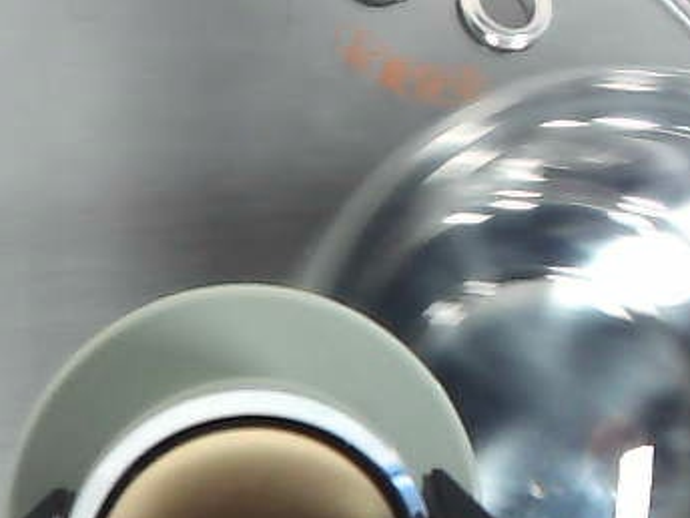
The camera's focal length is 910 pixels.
Prompt: Quick one: depth of the surface at (x=257, y=276)? No need to be exact.
Response: Its depth is about 0.43 metres.

Prompt: Check whether the surface at (x=263, y=474) lies at a greater depth than the surface at (x=15, y=398). (Y/N)
Response: N.

Prompt: For my depth test, please say which of the surface at (x=125, y=406) and the surface at (x=368, y=39) is the farther object.
Response: The surface at (x=368, y=39), it's more distant.

Prompt: Tell me how far into the scene the surface at (x=237, y=282) sits, measured from the camera. No need to be exact.
Response: Close to 0.43 metres.

Prompt: Guess how far the surface at (x=183, y=408) is from the lens. No need to be exact.
Response: Approximately 0.10 metres.

Prompt: How far would I have to move to get from the surface at (x=15, y=398) to the surface at (x=368, y=39) in a straight line? No need to be exact.
Response: They're about 0.25 metres apart.

